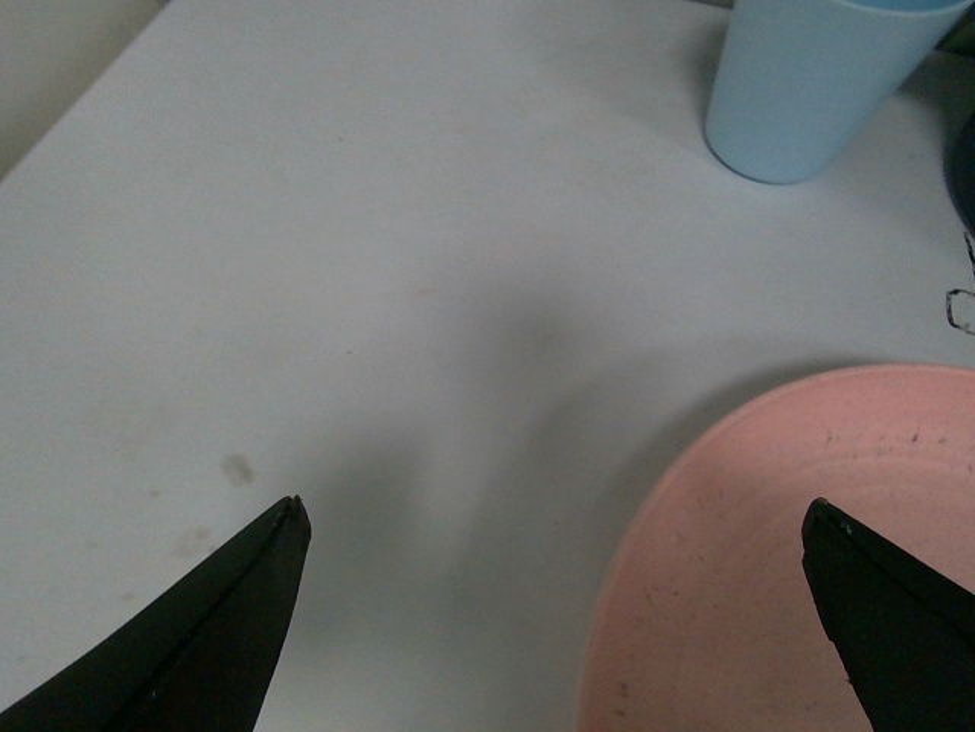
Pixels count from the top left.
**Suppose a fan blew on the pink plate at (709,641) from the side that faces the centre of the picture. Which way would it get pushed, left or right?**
right

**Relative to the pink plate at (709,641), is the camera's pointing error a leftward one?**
yes

